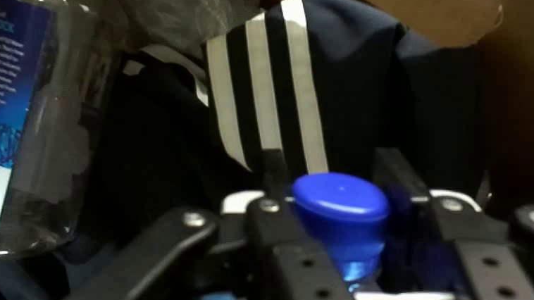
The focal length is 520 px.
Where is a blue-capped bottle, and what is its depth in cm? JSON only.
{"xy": [341, 217], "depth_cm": 14.0}
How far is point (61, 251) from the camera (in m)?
0.28
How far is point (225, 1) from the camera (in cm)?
31.7
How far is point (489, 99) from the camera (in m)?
0.26
